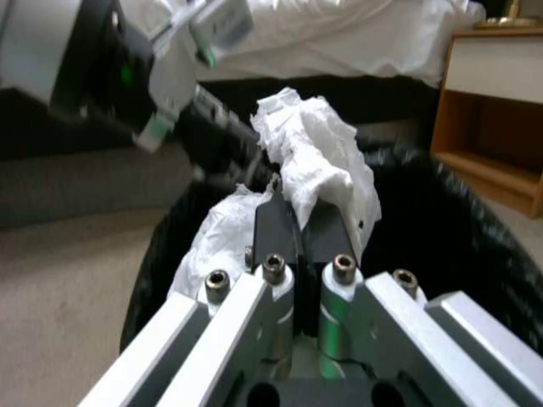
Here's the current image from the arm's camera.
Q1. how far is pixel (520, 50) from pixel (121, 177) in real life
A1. 1.26 metres

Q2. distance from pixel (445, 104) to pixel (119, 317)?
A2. 1.26 metres

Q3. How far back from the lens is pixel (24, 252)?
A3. 0.69 metres

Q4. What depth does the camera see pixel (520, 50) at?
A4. 0.84 metres

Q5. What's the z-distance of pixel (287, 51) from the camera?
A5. 0.78 metres

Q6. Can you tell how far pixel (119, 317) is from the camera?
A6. 0.54 metres

